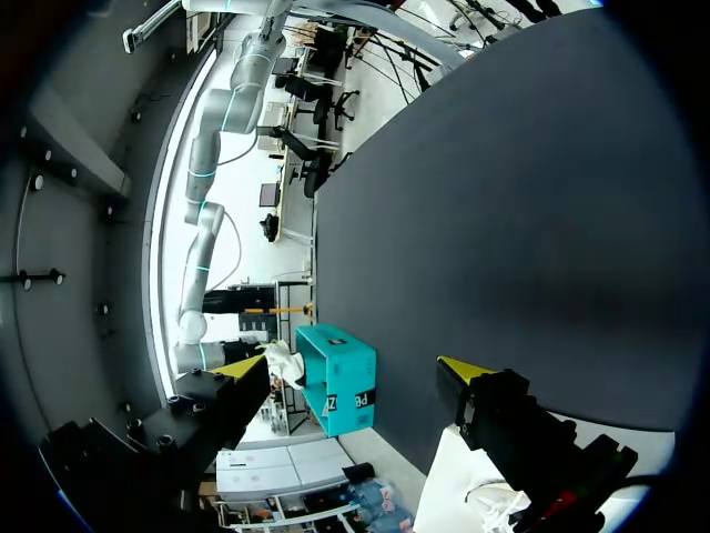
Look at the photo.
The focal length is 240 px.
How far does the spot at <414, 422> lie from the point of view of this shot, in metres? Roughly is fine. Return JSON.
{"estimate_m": 0.49}
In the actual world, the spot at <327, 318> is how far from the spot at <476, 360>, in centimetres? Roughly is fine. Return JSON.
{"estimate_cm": 77}
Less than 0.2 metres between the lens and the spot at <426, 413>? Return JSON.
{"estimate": false}
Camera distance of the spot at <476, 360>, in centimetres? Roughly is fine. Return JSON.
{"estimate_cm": 36}
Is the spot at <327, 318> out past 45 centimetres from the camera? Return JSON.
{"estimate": true}
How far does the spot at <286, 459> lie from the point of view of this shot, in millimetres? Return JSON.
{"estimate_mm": 2387}
